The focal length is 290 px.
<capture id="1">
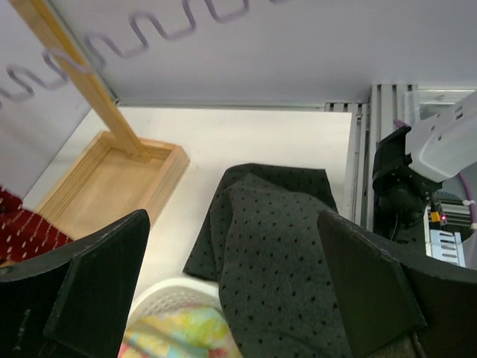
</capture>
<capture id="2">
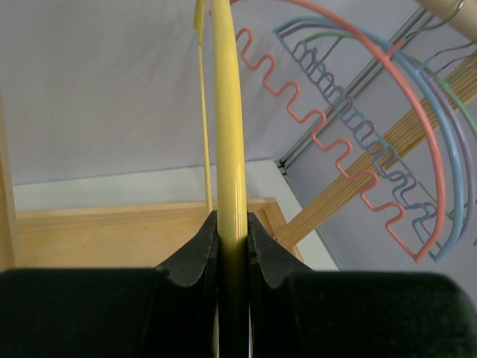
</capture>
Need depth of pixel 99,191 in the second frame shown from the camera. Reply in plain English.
Relative to the camera, pixel 99,191 in the second frame shown sits at a depth of 599 mm.
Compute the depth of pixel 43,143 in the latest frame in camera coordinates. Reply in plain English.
The distance between the camera and pixel 43,143 in the latest frame comes out to 476 mm.
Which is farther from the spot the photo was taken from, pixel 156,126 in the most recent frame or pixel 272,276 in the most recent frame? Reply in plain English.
Between pixel 272,276 in the most recent frame and pixel 156,126 in the most recent frame, the one that lies farther from the camera is pixel 156,126 in the most recent frame.
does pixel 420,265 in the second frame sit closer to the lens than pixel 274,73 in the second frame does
No
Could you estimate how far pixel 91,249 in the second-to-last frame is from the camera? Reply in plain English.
Pixel 91,249 in the second-to-last frame has a depth from the camera of 93 mm.
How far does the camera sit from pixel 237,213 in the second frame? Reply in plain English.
Pixel 237,213 in the second frame has a depth from the camera of 108 mm.
